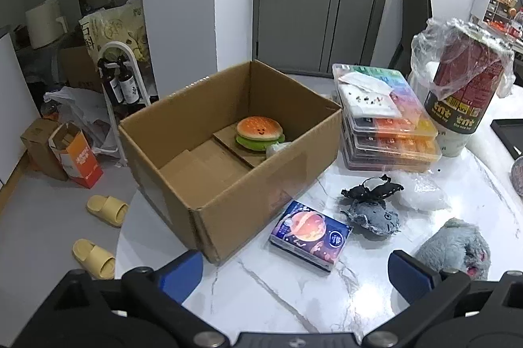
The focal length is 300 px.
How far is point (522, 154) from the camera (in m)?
0.867
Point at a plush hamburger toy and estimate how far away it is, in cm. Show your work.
Pixel: (258, 132)
Edge pixels: (236, 133), (283, 133)
Apparent span = 283 - 236 = 47 px
Physical span ~ 5.9 cm
Depth = focal length * physical span / apparent span = 300 * 5.9 / 47 = 37.7 cm
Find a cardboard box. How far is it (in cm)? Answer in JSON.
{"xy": [180, 152], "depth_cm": 36.8}
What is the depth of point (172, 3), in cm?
73.8
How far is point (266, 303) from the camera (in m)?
0.268
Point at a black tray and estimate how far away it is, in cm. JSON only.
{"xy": [515, 132], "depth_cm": 95.3}
